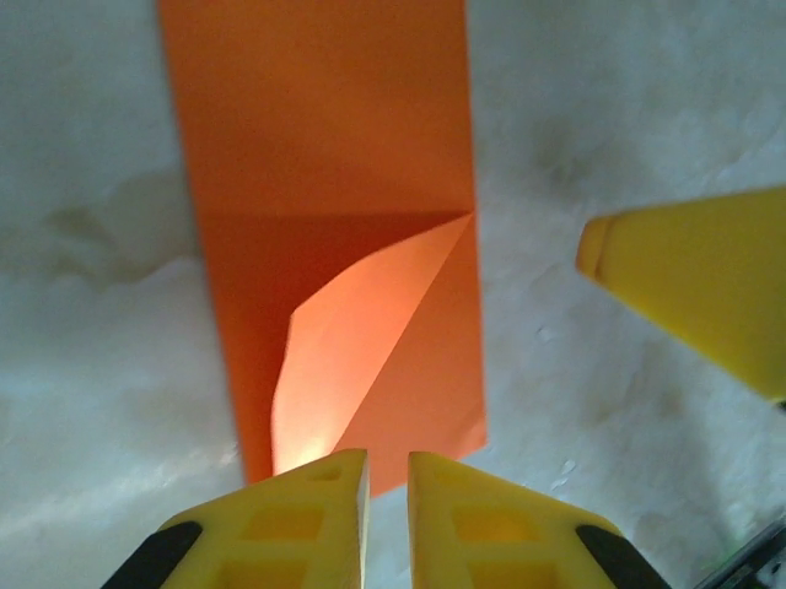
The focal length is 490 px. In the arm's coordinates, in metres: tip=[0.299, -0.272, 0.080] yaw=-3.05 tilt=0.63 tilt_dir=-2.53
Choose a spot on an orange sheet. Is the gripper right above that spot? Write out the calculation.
Orange sheet: at (326, 129)
Going straight down, the gripper lands at: (273, 380)
Gap right in the picture ≈ 0.018 m
Gap up in the picture ≈ 0.076 m
Picture right, in the arm's axes = (cos(yaw), sin(yaw)) = (cos(-3.05), sin(-3.05)) = (-0.996, -0.091)
Picture up, in the arm's axes = (-sin(yaw), cos(yaw)) = (0.091, -0.996)
Move = gap right × picture right + gap up × picture up = 0.018 × (-0.996, -0.091) + 0.076 × (0.091, -0.996) = (-0.011, -0.077) m
Target = tip + move = (0.299, -0.272) + (-0.011, -0.077) = (0.288, -0.349) m
Length of the move = √((-0.011)² + (-0.077)²) = 0.078 m
Lined up (within 0.02 m)? 0.078 ≥ 0.02, so no
